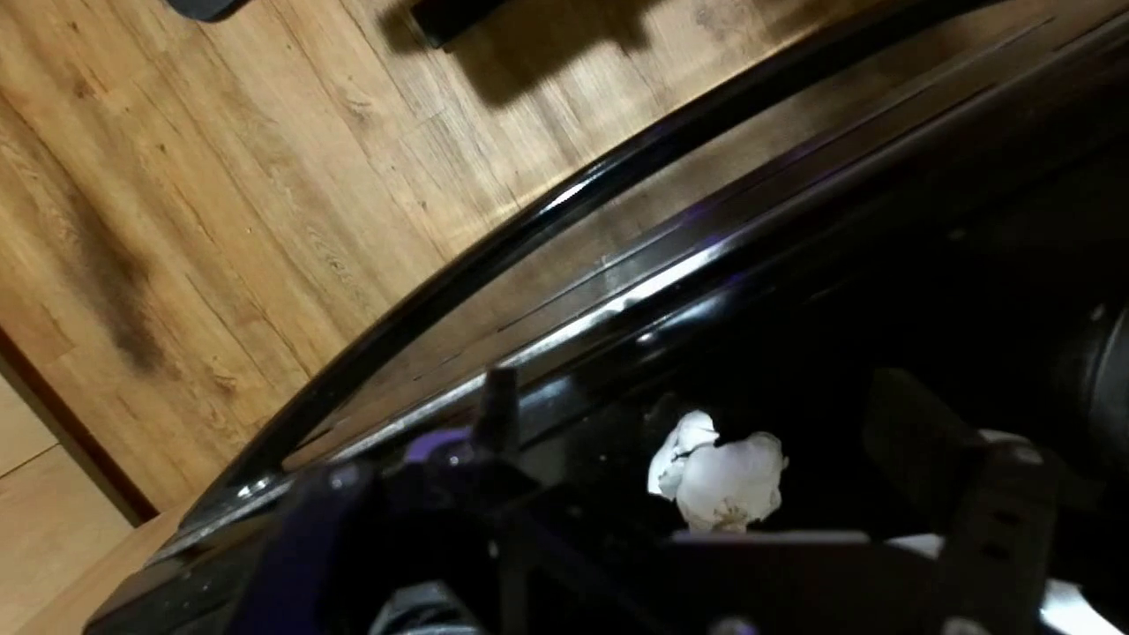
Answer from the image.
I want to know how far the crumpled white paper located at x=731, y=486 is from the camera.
26.0 cm
